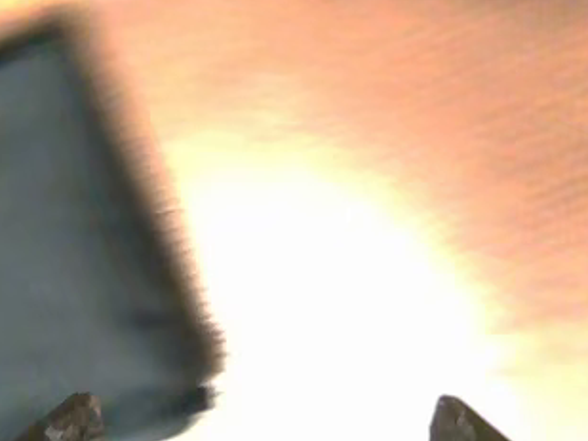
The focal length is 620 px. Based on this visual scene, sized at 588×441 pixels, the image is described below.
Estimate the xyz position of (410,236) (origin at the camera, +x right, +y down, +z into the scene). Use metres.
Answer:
(0.041, 0.006, 0.224)

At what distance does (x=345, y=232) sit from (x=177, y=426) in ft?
0.349

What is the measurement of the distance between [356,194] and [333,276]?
3.2cm

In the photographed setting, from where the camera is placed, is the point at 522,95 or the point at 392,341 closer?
the point at 522,95

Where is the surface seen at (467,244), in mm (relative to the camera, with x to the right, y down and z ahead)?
(61, 8, 222)

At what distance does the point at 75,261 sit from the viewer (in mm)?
238

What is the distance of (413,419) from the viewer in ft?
0.787

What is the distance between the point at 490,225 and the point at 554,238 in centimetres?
2.3

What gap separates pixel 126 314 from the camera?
9.49 inches

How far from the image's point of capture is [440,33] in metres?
0.207

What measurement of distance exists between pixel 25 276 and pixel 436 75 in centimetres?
17.4

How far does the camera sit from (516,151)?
213 millimetres

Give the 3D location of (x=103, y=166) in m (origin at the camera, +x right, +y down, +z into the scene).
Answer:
(-0.071, -0.020, 0.228)

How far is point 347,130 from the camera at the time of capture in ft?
0.712

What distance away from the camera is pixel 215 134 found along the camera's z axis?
22.2 centimetres

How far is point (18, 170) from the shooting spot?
0.761 ft

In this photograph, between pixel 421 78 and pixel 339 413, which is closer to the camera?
pixel 421 78

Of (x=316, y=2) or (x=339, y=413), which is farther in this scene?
(x=339, y=413)

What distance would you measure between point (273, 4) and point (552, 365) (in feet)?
0.538

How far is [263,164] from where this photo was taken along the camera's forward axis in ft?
0.730
